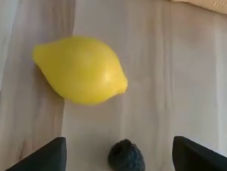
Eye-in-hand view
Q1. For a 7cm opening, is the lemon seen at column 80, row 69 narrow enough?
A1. yes

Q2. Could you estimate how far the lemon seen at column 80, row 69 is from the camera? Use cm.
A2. 14.3

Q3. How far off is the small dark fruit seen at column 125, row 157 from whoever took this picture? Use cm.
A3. 16.1

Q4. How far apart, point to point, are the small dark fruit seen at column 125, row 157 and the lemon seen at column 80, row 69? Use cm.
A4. 6.6

